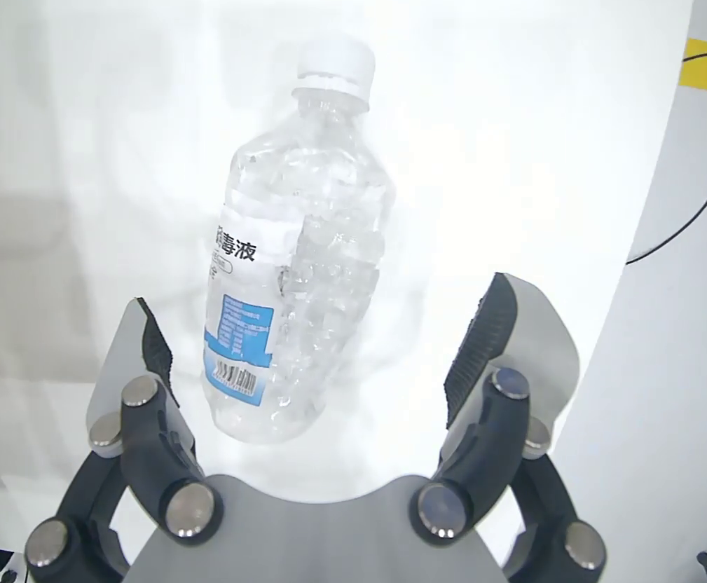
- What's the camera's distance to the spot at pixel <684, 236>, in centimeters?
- It's 86.5 cm away.
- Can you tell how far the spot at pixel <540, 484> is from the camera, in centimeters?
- Maybe 7.8 cm.
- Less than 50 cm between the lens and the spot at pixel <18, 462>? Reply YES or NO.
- YES
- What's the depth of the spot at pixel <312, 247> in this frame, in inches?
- Estimated at 5.6 in.
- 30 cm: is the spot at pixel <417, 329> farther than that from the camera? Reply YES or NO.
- NO
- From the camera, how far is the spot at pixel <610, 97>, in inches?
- The camera is 6.5 in from the spot at pixel <610, 97>.
